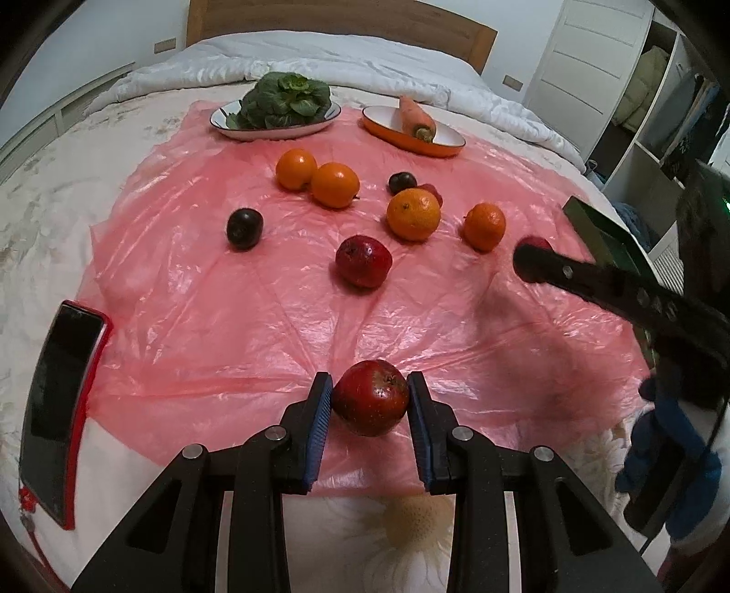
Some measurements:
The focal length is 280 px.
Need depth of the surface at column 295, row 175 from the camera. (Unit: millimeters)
216 millimeters or so.
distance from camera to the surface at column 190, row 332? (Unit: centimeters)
13.8 centimeters or so.
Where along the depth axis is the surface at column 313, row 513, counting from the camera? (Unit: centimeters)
I'd say 10.4 centimeters.
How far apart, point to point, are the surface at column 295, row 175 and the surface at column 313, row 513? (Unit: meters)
~0.240 meters
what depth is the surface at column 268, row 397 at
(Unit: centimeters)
13.0 centimeters or so.
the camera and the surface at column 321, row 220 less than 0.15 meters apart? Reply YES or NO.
NO
